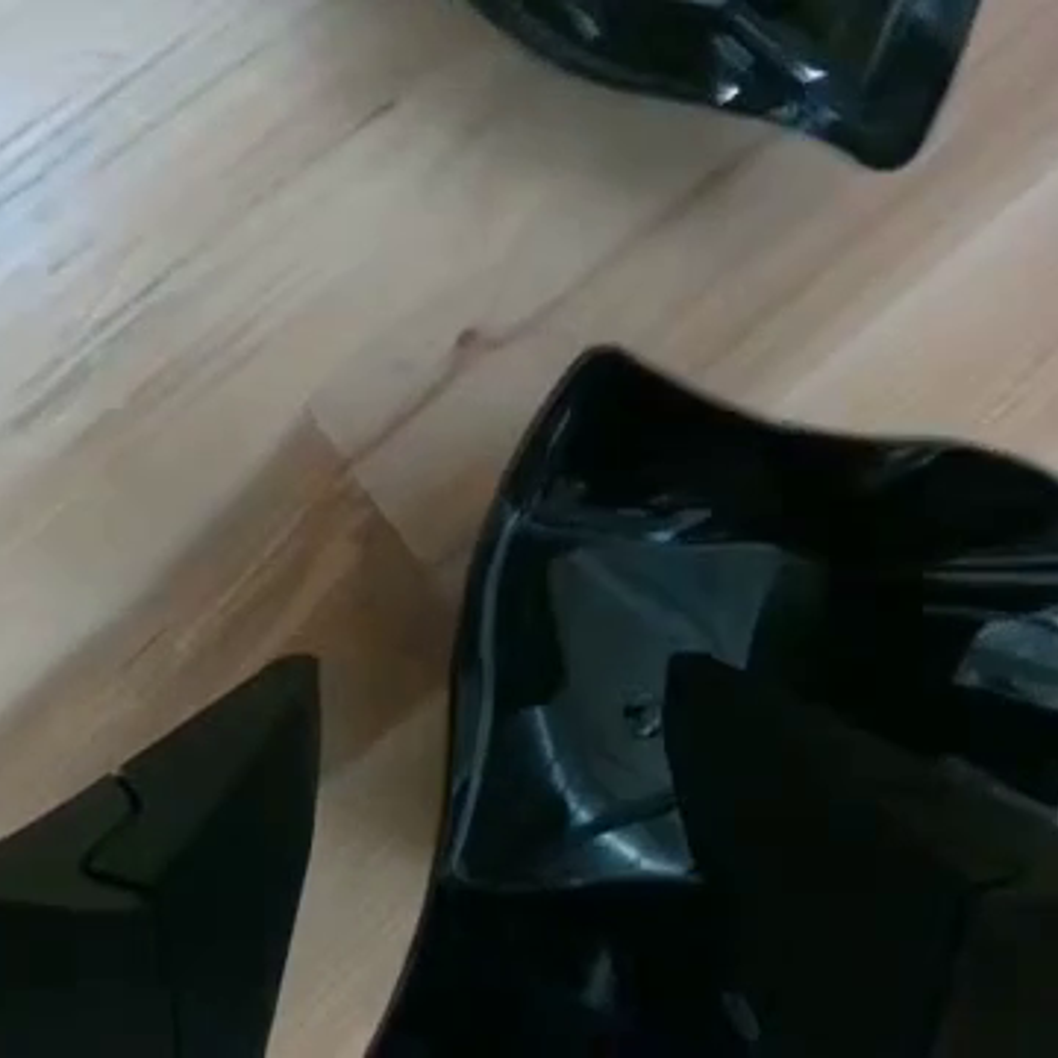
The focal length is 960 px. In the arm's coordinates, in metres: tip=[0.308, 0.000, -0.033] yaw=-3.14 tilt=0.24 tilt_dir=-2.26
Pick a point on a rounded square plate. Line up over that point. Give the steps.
Rounded square plate: pixel (612, 662)
Spot straight below the gripper: (460, 652)
Gap right in the picture: about 0.019 m
Gap up in the picture: about 0.000 m
Picture right, in the arm's axes = (cos(yaw), sin(yaw)) = (cos(-3.14), sin(-3.14)) = (-1.000, -0.002)
Picture up, in the arm's axes = (-sin(yaw), cos(yaw)) = (0.002, -1.000)
Move = gap right * picture right + gap up * picture up = 0.019 * (-1.000, -0.002) + 0.000 * (0.002, -1.000) = (-0.019, 0.000) m
Goal = tip + move = (0.308, 0.000) + (-0.019, 0.000) = (0.289, 0.000) m
Distance to move = sqrt((-0.019)^2 + 0.000^2) = 0.019 m
Lined up to begin with (within 0.02 m)? 0.019 < 0.02, so yes
